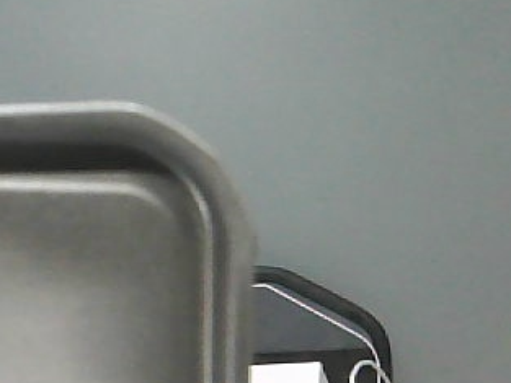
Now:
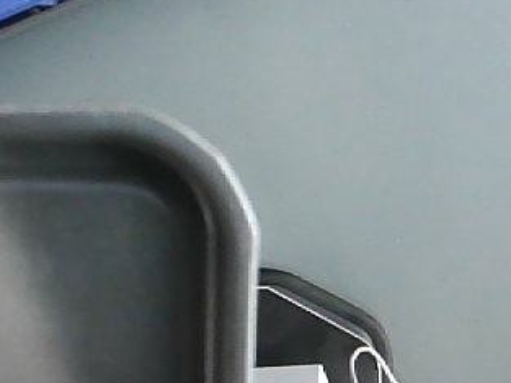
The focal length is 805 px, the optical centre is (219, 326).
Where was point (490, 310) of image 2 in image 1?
[490, 308]
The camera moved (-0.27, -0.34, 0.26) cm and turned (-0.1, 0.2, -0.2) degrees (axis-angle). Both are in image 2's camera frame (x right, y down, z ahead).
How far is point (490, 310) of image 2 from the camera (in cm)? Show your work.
Same point in image 1: (490, 308)
Lens distortion: small
Without the rotation = (490, 308) rotated by (0.1, -0.2, 0.2) degrees = (487, 308)
Disparity in x = 487 − 490 = -3 px, too small to triangulate
Depth by eye ≈ 96.3 cm
